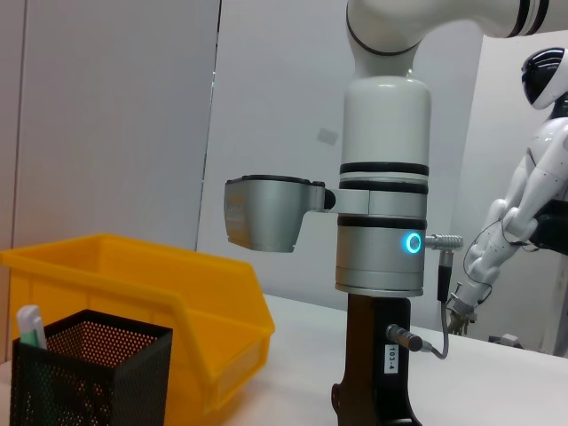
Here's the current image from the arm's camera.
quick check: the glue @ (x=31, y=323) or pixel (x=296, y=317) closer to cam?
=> The glue @ (x=31, y=323).
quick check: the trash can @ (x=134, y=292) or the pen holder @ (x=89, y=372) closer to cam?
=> The pen holder.
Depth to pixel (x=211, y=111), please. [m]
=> About 0.867 metres.
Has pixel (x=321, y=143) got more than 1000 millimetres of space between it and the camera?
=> Nope.
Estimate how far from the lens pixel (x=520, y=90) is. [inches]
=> About 94.4 inches.
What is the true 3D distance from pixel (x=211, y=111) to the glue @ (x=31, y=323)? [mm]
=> About 587 millimetres.
